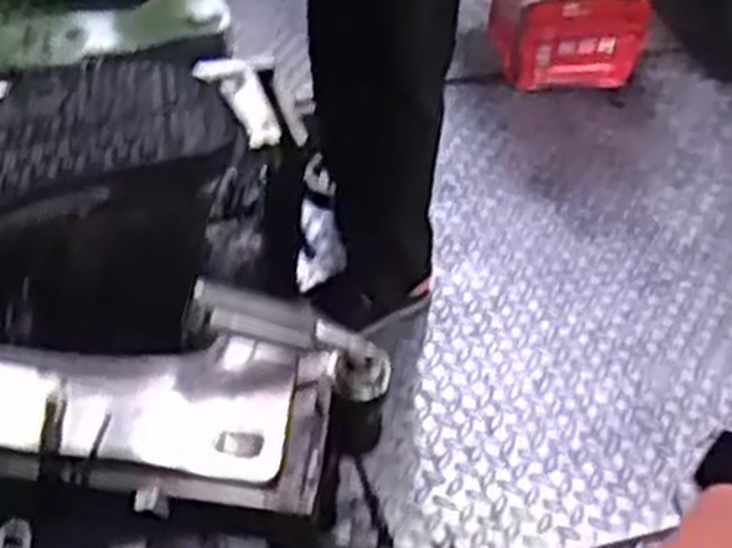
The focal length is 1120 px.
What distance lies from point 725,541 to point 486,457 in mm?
1187

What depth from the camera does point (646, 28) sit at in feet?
6.766

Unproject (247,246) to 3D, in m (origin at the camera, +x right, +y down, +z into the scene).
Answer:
(-0.090, -0.021, 0.851)

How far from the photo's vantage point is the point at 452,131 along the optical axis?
194.4cm

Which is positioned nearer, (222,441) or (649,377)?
(222,441)

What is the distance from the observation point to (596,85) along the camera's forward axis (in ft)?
6.663

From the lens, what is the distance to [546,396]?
1.554m

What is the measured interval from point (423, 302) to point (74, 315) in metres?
0.926

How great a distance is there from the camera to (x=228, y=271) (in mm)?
849

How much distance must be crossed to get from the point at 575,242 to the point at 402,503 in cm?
54.9

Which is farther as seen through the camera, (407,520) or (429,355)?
(429,355)

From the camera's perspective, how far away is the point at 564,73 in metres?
2.037

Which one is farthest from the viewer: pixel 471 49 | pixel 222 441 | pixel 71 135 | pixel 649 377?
pixel 471 49

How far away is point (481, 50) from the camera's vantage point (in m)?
2.036

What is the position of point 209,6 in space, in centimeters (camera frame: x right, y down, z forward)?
(-11.5, -19.6, 81.0)

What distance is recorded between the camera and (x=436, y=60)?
4.878 feet

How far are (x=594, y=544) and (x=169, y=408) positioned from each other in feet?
3.046

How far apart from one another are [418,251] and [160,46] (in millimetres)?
894

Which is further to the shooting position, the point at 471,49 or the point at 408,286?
the point at 471,49

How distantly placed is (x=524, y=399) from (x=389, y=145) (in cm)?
39.7

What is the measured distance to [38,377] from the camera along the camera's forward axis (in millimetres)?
565

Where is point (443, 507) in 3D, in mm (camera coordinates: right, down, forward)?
(97, 289, 1417)

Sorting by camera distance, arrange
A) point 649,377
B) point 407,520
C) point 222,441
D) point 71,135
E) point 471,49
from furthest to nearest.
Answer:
point 471,49 → point 649,377 → point 407,520 → point 71,135 → point 222,441
